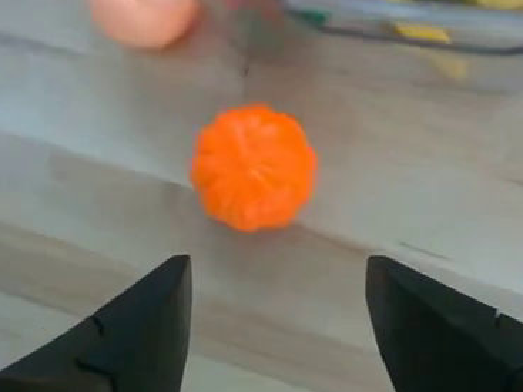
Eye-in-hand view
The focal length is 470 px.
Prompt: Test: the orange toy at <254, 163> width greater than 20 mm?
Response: Yes.

